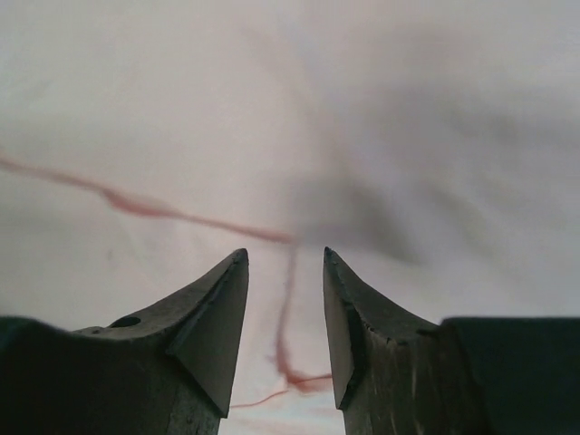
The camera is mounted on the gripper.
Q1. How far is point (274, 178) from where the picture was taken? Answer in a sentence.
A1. The depth is 0.189 m.

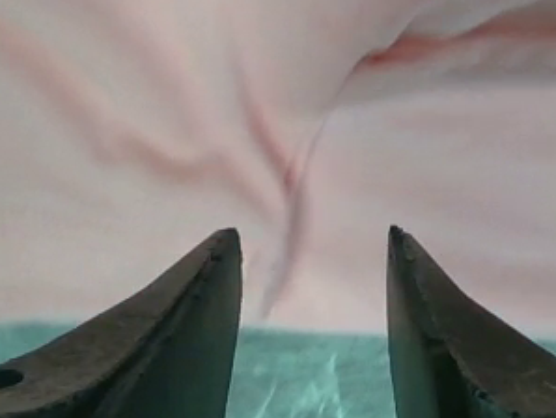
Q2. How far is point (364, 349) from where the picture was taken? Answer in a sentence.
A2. The depth is 0.255 m.

